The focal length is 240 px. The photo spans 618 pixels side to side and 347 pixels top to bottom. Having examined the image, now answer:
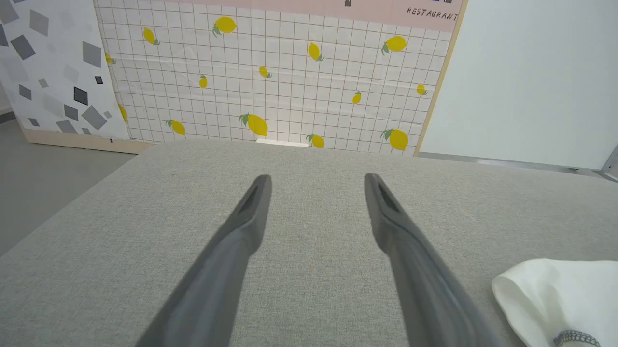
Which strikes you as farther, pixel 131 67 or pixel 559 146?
pixel 559 146

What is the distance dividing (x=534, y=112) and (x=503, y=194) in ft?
3.538

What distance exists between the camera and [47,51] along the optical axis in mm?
861

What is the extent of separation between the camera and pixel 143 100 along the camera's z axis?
3.159ft

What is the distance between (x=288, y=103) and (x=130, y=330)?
859 mm

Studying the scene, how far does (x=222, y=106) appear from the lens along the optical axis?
96.4cm

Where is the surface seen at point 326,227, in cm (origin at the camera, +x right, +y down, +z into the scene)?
(2.3, 7.5, 28.8)

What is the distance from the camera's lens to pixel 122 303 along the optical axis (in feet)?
0.648

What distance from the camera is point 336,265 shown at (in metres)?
0.244

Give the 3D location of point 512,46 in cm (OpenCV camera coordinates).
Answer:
(85.6, -50.0, 95.0)

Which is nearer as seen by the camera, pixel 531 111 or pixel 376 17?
pixel 376 17

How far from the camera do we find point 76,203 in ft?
0.993

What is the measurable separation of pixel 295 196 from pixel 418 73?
2.575 ft

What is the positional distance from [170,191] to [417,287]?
1.145ft

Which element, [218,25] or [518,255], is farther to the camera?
[218,25]

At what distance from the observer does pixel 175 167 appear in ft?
1.278

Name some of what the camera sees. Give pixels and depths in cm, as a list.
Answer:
- garment (555, 299): 20.7 cm

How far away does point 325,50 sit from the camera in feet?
2.778
